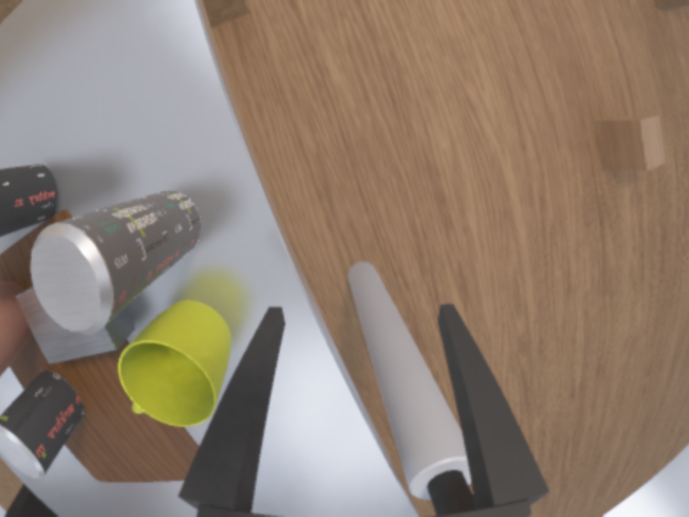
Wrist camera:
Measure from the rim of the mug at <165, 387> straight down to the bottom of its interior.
0.070 meters
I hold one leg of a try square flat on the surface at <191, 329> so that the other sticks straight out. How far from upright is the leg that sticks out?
88°
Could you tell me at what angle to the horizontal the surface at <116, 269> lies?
90°
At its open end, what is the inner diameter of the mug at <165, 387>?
0.073 meters
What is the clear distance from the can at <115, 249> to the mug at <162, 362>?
0.034 meters
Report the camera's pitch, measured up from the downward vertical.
18°
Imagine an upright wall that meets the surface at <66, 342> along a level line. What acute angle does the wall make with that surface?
90°
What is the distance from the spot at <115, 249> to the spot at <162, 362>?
0.170 meters
